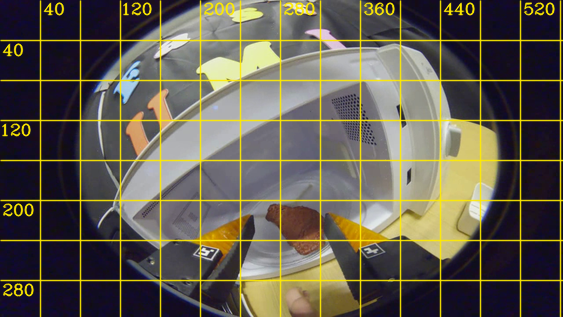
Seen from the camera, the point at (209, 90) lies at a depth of 411 mm.
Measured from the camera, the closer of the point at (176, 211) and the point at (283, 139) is the point at (176, 211).
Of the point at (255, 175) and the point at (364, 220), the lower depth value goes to the point at (364, 220).
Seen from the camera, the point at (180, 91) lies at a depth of 373 mm.
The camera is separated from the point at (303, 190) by 313 mm.
